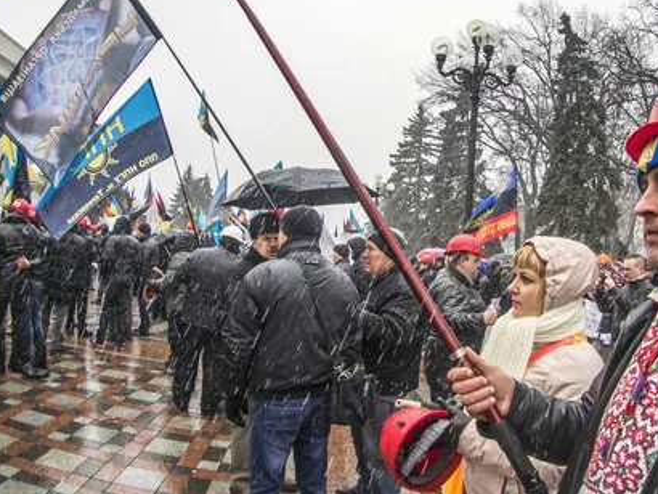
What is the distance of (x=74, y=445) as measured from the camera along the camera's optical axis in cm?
518

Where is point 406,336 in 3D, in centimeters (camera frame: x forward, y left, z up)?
(375, -56, -63)

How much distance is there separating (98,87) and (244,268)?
2235 millimetres

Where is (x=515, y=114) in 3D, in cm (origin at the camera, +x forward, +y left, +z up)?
(2776, -1032, 730)

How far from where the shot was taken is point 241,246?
6.54 m

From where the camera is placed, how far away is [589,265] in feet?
7.64

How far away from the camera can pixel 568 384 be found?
6.80 ft

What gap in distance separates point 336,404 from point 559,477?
1608 mm

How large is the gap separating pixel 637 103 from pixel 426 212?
18.7 meters

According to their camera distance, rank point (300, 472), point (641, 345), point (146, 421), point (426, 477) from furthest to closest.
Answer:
1. point (146, 421)
2. point (300, 472)
3. point (426, 477)
4. point (641, 345)

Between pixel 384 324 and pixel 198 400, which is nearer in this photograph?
pixel 384 324

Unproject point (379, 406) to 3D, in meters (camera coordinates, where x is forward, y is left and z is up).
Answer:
(3.93, -0.38, -1.16)

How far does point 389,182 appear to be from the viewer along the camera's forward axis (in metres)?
46.1

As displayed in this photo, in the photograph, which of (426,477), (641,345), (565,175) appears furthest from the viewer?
(565,175)

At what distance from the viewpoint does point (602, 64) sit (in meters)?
19.8

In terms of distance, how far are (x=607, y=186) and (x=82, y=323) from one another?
25.2 meters

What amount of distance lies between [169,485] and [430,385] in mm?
2479

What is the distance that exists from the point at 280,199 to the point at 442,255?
479 centimetres

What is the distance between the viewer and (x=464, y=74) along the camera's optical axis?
10268mm

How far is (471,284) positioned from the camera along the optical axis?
524cm

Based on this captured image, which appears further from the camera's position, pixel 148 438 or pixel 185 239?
pixel 185 239

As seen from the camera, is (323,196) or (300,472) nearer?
(300,472)

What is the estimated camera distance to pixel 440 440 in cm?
208
